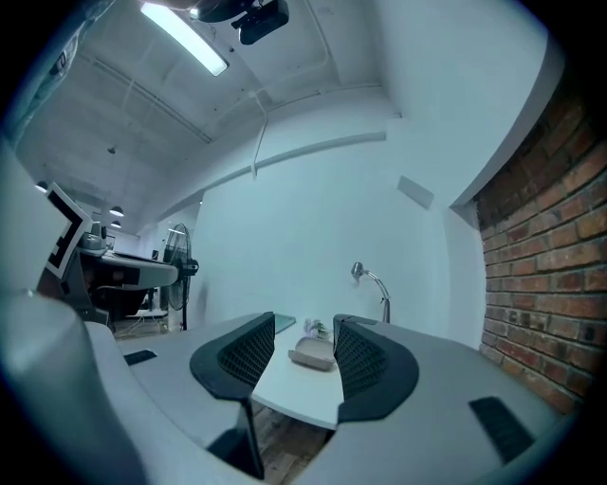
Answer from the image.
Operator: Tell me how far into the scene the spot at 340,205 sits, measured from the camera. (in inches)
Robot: about 35.6 in
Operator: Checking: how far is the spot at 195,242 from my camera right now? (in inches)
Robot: about 59.8 in
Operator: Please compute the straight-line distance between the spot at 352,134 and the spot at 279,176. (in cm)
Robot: about 69.5 cm
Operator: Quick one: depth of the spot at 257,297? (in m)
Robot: about 0.985 m
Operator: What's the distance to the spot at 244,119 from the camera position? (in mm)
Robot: about 1705 mm
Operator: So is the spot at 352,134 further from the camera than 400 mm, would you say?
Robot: yes
